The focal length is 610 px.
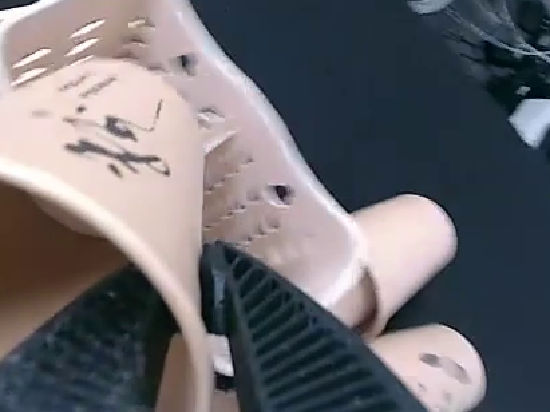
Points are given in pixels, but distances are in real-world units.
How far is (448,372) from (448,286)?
82 mm

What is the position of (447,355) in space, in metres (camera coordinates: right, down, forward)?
(0.099, 0.086, 0.369)

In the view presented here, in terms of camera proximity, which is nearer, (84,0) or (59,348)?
(59,348)

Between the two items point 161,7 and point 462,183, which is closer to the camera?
point 161,7

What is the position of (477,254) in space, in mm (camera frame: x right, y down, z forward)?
(143, 34, 448)

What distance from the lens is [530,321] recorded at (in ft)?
1.502

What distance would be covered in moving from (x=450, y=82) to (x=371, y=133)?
9.0 centimetres

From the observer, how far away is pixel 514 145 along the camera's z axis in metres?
0.486

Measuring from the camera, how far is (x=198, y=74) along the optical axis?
9.07 inches

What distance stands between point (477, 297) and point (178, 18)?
311mm

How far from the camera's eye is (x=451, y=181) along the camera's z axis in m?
0.452

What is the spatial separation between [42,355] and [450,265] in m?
0.376

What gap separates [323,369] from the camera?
99mm

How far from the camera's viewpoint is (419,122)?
0.451 meters

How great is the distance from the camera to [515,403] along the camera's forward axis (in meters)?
0.438

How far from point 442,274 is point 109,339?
0.361 meters

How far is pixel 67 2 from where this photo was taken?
204mm

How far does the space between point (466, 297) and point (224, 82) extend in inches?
11.06

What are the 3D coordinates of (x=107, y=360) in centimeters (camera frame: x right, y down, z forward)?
(-2.6, 2.4, 9.6)

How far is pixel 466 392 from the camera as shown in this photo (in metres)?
0.369

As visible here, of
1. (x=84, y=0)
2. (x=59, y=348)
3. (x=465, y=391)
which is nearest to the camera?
(x=59, y=348)

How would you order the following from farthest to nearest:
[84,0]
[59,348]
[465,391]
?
[465,391], [84,0], [59,348]
